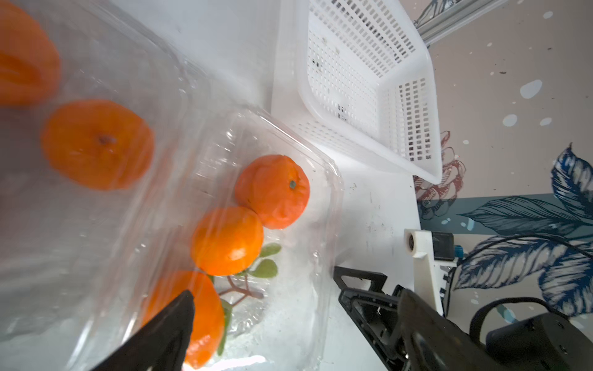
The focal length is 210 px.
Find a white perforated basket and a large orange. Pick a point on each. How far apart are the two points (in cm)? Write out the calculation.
White perforated basket: pixel (355, 91), depth ≈ 41.9 cm
Large orange: pixel (272, 182), depth ≈ 20.0 cm
Gap across the image ≈ 22.1 cm
Depth gap = 41.9 - 20.0 = 21.9 cm
Straight-line distance = sqrt(gap across the image^2 + depth gap^2) = sqrt(22.1^2 + 21.9^2) = 31.1 cm
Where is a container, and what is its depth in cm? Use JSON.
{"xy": [91, 246], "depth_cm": 15.5}
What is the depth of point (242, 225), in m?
0.180
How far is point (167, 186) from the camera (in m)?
0.192
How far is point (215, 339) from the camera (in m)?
0.156
